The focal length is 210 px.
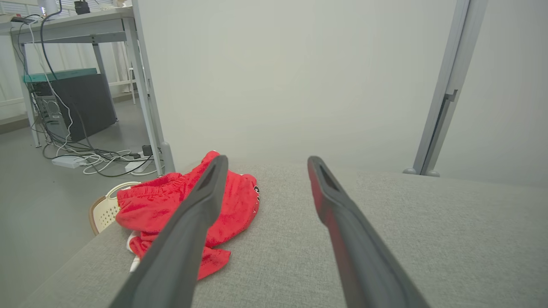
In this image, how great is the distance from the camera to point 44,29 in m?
1.085

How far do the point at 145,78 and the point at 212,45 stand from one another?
352 millimetres

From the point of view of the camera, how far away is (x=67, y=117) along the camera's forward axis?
5.071ft

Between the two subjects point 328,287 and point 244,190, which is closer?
point 328,287

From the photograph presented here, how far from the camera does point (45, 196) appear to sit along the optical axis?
1.102 meters

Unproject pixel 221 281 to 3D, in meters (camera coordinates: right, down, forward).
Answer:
(-0.057, 0.144, 0.224)

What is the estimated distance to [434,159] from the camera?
26.92 inches

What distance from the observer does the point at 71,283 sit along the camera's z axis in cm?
22.9

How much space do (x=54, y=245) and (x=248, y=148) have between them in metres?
0.892

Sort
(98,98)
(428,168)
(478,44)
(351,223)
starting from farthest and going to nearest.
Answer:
(98,98) > (428,168) > (478,44) > (351,223)

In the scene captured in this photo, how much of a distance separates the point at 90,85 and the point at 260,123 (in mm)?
1844

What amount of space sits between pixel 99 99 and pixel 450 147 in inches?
98.12

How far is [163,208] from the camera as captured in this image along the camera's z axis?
10.45 inches

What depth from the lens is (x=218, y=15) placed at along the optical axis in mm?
675

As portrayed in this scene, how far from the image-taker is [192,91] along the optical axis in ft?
2.665

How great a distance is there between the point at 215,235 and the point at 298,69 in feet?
1.906

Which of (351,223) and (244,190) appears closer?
(351,223)

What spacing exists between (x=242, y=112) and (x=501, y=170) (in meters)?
0.888

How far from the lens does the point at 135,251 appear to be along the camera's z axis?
9.41 inches

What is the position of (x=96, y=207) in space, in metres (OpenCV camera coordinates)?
(-0.636, 0.213, 0.732)

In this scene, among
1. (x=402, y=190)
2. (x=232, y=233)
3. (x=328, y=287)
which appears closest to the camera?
(x=328, y=287)

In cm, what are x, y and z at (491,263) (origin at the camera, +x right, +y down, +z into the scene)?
(25.0, 13.2, 22.4)

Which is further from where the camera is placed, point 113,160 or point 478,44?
point 113,160
